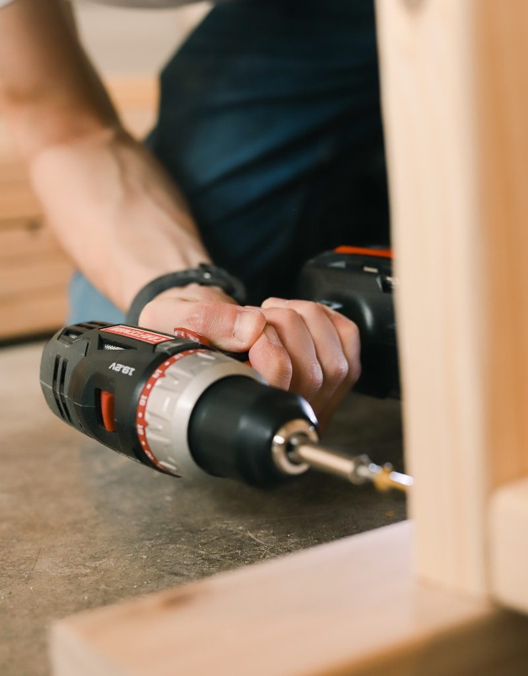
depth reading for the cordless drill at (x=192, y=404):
67.5 cm
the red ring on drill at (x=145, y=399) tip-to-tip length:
5.8 cm
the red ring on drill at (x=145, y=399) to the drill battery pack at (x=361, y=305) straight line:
22.6 cm
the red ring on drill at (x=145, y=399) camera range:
70.1 cm
